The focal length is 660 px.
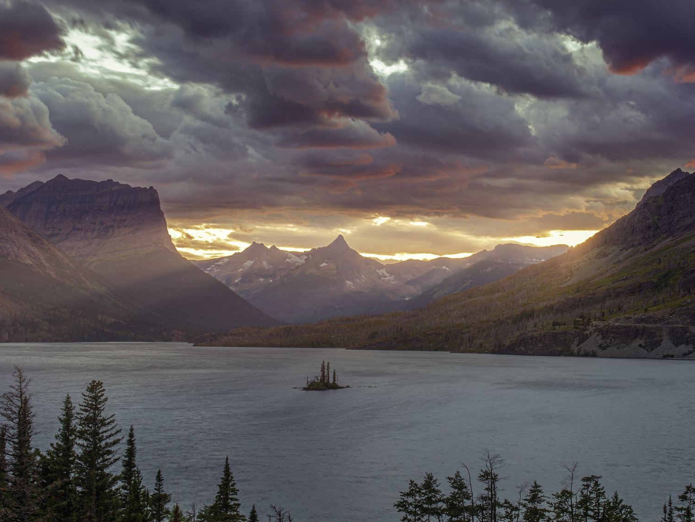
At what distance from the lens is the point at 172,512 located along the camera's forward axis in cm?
7331

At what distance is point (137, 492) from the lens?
52.7 metres

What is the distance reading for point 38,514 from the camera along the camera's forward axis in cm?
4538

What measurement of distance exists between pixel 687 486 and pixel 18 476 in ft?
218

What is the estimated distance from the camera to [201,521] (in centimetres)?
7084

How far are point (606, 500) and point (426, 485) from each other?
29816 mm

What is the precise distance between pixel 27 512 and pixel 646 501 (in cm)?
6837

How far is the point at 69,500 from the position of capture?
5263 centimetres

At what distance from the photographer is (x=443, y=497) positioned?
2827 inches

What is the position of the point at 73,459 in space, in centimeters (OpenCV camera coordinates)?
(-2295, 1664, 5651)

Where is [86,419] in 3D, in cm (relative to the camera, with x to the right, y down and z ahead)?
(-2232, 1355, 5752)

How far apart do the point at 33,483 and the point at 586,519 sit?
3841 cm

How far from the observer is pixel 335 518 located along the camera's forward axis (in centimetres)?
7728

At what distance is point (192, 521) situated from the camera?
75955 millimetres

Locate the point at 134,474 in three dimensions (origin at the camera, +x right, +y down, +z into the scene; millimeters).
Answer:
(-20354, 20378, 64165)

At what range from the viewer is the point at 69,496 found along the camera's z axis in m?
53.1
